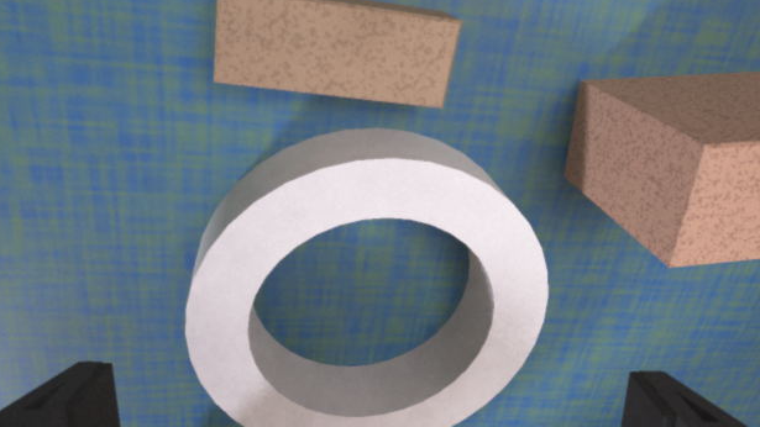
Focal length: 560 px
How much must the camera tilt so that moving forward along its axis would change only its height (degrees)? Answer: 30
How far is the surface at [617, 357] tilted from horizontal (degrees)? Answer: 0
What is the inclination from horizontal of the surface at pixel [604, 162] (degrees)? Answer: 90
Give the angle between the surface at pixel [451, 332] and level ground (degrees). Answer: 90
